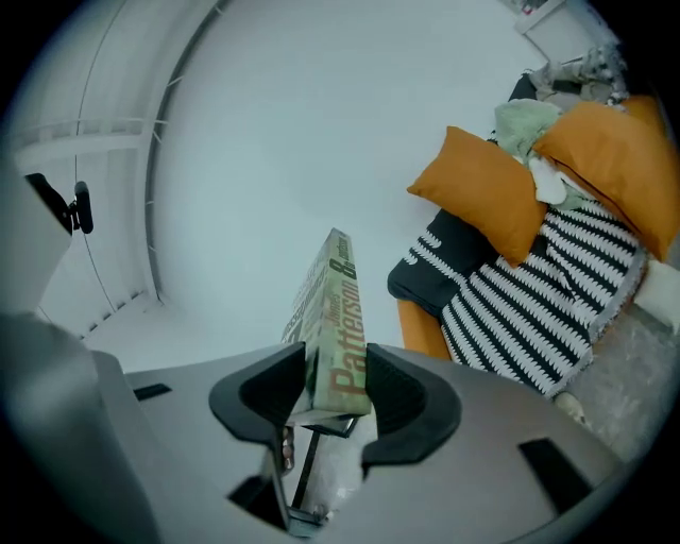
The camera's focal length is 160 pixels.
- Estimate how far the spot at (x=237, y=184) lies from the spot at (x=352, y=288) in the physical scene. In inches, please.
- I'd say 17 inches.
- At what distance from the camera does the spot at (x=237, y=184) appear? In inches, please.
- Maybe 14 inches.
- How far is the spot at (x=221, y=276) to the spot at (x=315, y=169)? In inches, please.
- Close to 17 inches.
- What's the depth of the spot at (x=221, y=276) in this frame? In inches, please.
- Somewhere near 18 inches.
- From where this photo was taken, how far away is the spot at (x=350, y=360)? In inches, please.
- Around 4 inches.
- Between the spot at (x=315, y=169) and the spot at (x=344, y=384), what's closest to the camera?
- The spot at (x=344, y=384), it seems.
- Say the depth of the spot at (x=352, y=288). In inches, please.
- Roughly 5 inches from the viewpoint.
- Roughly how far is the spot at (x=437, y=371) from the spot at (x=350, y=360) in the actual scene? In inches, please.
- The distance is about 2 inches.
